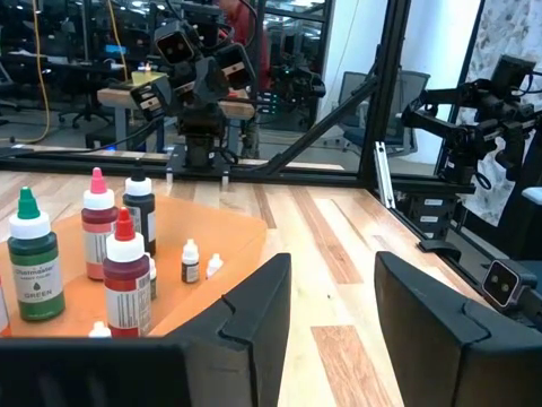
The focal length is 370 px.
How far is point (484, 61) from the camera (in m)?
2.89
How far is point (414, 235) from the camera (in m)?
0.62
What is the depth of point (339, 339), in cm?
35.9
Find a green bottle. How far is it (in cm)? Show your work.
Location: (33, 241)
Edges: (23, 188), (45, 319)
Apparent size = sqrt((45 - 23)^2 + (319 - 188)^2) = 133 px
True size ≈ 11.9 cm
Depth = focal length * true size / apparent size = 370 * 11.9 / 133 = 33.1 cm
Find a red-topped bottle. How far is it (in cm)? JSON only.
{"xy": [125, 266], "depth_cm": 28.3}
